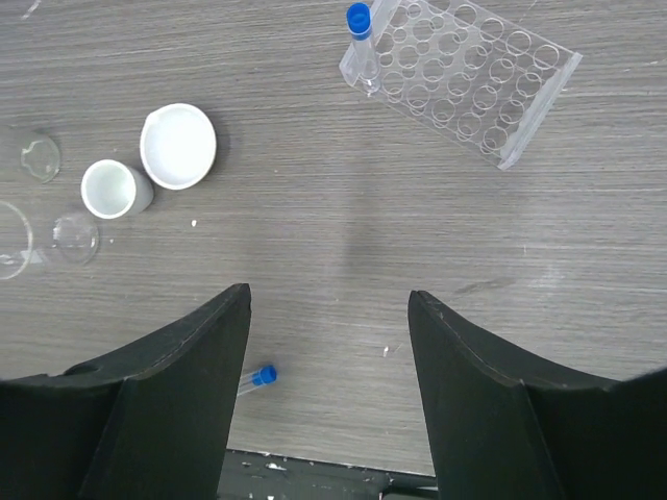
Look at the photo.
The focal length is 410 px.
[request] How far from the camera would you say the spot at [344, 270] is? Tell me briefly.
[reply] Roughly 31.5 centimeters.
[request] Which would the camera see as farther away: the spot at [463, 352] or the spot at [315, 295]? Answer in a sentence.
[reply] The spot at [315, 295] sits farther back.
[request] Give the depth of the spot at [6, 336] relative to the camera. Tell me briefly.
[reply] Roughly 37.8 centimeters.
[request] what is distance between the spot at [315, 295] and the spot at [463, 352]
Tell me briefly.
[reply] Close to 23.8 centimeters.
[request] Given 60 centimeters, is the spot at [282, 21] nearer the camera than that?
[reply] Yes
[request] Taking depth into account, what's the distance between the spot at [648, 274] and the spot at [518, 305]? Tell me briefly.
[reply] Roughly 8.7 centimeters.
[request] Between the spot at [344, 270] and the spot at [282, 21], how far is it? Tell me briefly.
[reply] Somewhere around 19.7 centimeters.
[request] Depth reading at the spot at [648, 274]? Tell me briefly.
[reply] 27.6 centimeters from the camera.
